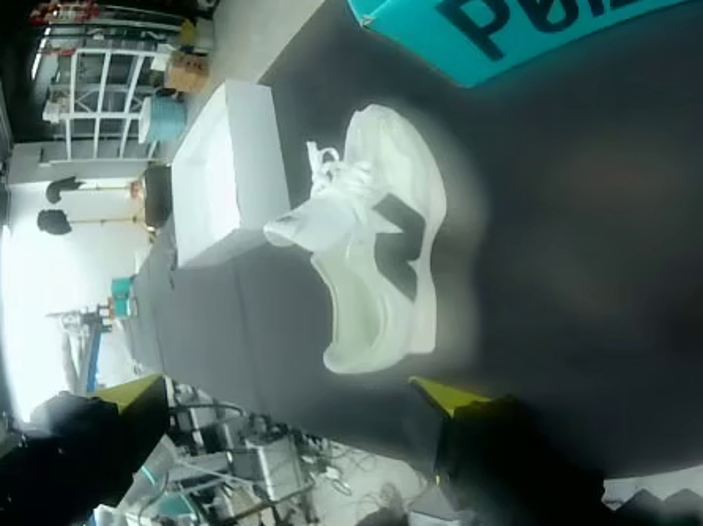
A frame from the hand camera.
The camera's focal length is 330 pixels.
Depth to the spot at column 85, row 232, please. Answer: Depth: 3443mm.
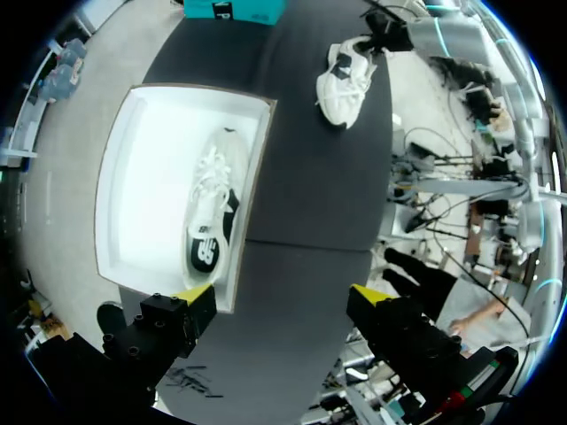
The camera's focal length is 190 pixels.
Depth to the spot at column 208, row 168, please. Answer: Depth: 277mm.
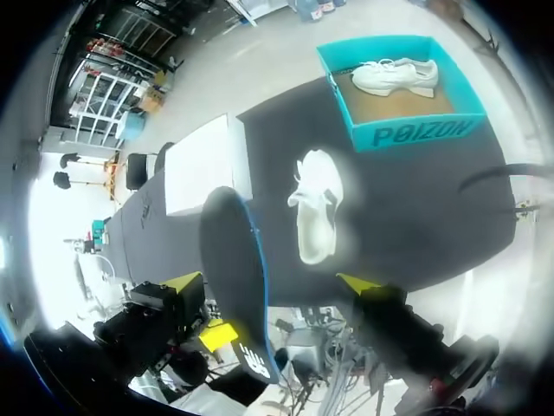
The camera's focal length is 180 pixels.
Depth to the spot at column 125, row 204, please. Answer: Depth: 1211mm.
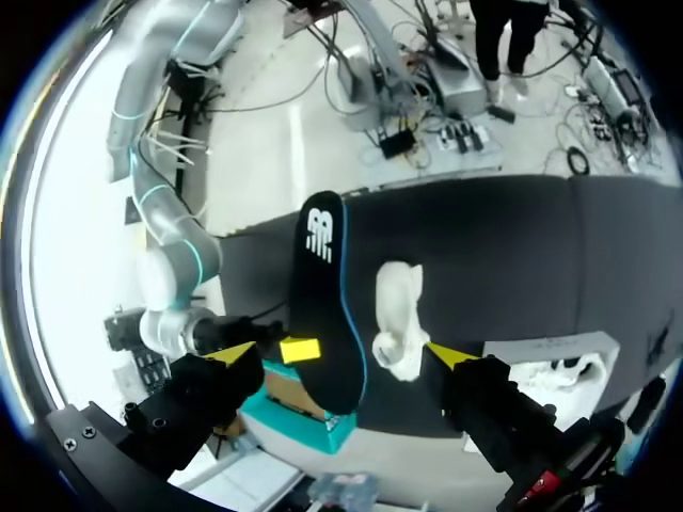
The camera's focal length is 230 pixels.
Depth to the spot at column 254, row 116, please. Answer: Depth: 1741mm.
